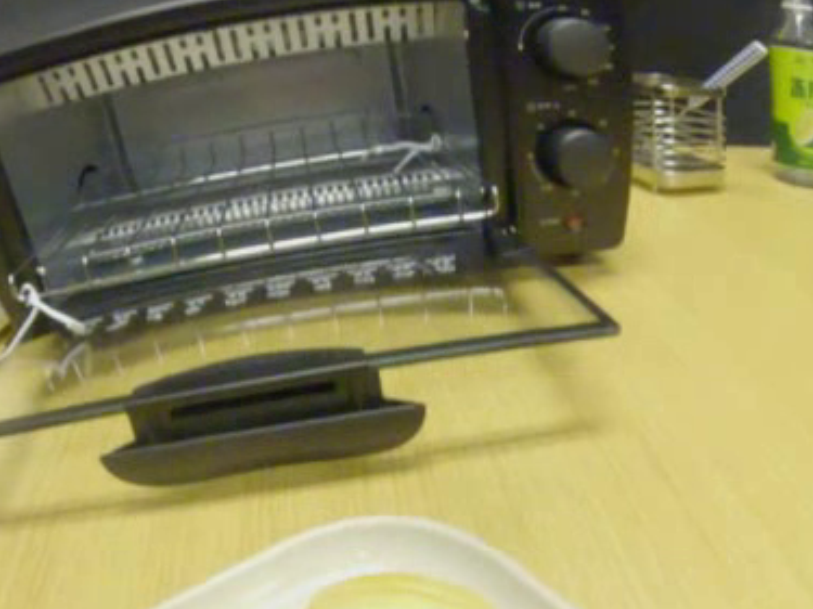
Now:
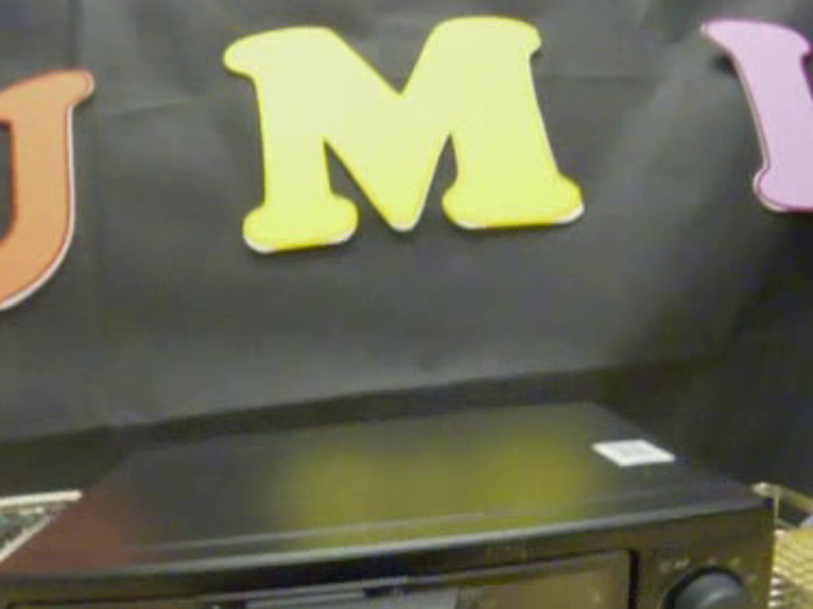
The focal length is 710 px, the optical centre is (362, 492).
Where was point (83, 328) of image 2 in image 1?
[8, 9]
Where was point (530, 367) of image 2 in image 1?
hidden
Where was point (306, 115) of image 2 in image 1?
out of view
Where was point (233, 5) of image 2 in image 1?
out of view
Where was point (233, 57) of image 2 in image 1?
out of view
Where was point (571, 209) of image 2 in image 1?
out of view
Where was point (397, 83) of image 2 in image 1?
out of view
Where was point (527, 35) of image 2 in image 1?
out of view
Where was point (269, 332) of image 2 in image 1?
out of view
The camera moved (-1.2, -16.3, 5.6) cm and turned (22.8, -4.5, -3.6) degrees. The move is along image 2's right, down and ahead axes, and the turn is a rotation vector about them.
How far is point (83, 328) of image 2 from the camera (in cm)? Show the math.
Same point in image 1: (8, 9)
Lens distortion: too large to triangulate
Depth ≈ 67.6 cm
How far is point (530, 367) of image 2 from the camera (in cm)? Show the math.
Same point in image 1: hidden, so can't triangulate
Depth ≈ 68.3 cm
